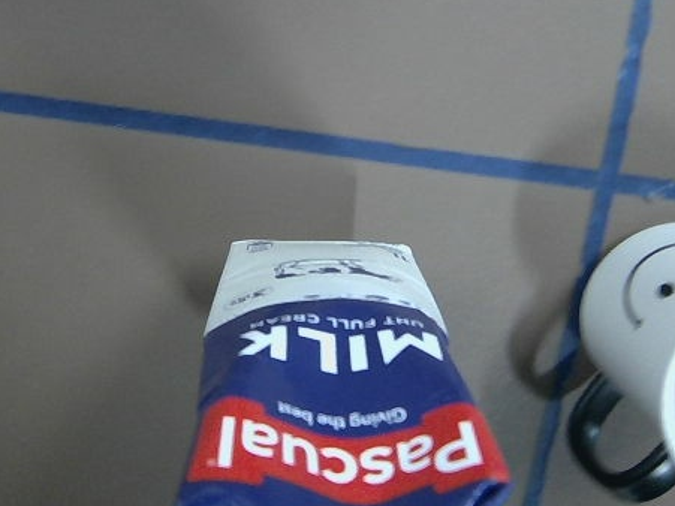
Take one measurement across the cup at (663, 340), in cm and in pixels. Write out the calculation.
True size ~ 11.5 cm
Endpoints: (663, 225), (663, 491)
Size in pixels = 491 - 225 = 266 px
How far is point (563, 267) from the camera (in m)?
0.338
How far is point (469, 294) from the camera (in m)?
0.339
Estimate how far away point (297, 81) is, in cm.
31.8
